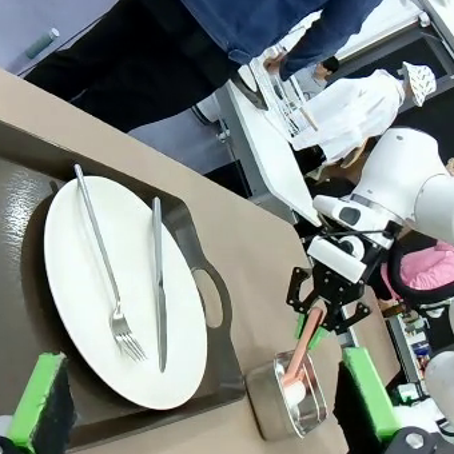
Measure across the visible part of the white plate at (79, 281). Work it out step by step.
Real size ≈ 20.8 cm
Opposite edges: (96, 216), (168, 407)
Size in pixels = √((168 − 96)² + (407 − 216)²) = 204 px
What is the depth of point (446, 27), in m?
3.90
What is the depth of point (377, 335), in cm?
257.5
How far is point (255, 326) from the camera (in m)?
0.79
